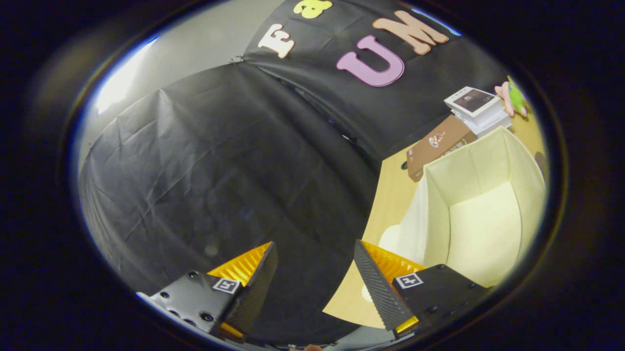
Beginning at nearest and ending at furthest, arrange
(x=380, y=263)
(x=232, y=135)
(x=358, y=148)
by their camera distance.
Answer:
(x=380, y=263), (x=232, y=135), (x=358, y=148)

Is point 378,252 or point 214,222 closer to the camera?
point 378,252

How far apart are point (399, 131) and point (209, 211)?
100.8 centimetres

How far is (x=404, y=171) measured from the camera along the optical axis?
0.61 m

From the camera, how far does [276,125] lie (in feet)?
2.31

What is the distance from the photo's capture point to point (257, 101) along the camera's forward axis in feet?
2.28

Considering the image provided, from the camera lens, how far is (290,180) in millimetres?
658

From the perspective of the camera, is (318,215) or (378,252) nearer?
(378,252)

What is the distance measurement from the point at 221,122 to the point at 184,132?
19.3cm

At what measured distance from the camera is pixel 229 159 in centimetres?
57.1

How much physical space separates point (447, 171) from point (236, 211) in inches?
24.92

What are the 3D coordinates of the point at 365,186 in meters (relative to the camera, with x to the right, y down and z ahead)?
(0.261, 0.028, 0.829)

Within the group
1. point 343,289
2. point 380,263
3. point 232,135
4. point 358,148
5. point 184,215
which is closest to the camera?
point 380,263

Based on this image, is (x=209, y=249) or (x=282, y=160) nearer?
(x=209, y=249)

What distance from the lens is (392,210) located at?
1.633 ft

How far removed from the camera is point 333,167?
31.50 inches

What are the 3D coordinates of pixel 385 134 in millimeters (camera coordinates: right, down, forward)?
(395, -311, 824)

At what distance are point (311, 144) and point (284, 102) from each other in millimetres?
326

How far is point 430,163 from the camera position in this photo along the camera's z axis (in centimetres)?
23.9

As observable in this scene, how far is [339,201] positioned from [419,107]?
2.300 ft

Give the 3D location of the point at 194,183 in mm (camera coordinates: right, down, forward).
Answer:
(-468, 5, 482)

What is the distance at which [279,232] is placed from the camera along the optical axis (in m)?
0.56

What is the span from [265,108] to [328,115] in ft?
1.18
